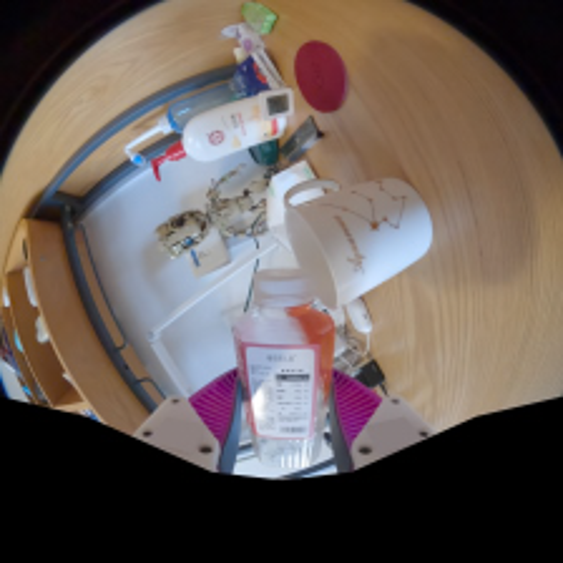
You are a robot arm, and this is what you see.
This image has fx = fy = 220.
> camera distance: the spot at pixel (368, 129) less than the spot at pixel (325, 124)?
Yes.
> I'm trying to figure out how much farther back the spot at pixel (172, 358) is than the spot at pixel (446, 242). Any idea?
37 centimetres.
> Is the separation between the spot at pixel (360, 272) and the camera under 26 centimetres?
Yes.
> Looking at this photo, what's the depth of the spot at pixel (187, 219)?
31 centimetres.
> Can you tell how far the spot at pixel (212, 167) is from the camera?
44 centimetres.
> Tell me how far it is between the spot at pixel (212, 167) and the spot at pixel (325, 124).
35 centimetres.
